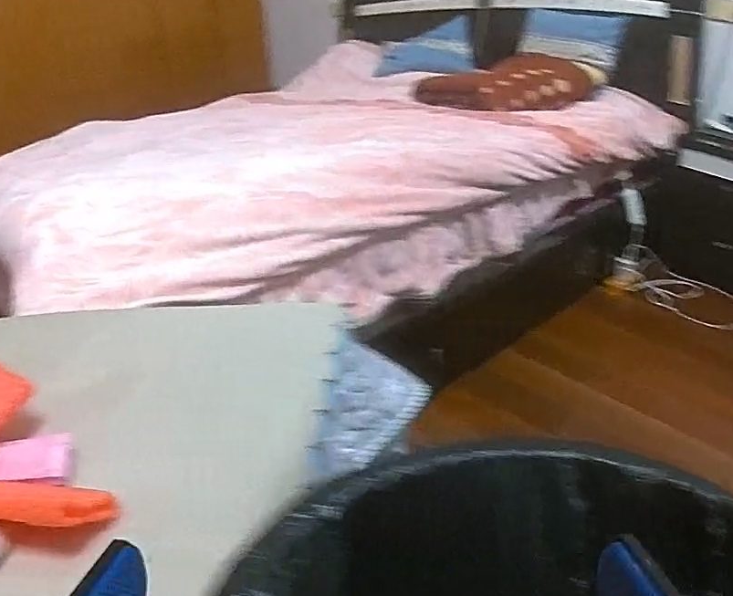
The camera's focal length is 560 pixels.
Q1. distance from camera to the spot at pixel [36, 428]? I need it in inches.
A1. approximately 15.6 inches

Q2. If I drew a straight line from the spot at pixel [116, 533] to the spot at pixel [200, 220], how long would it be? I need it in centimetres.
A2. approximately 60.5 centimetres

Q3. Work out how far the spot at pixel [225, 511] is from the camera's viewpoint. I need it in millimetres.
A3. approximately 312 millimetres

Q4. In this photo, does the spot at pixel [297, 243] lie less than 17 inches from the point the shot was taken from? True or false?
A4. false

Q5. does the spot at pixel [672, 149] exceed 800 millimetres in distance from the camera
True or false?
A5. true

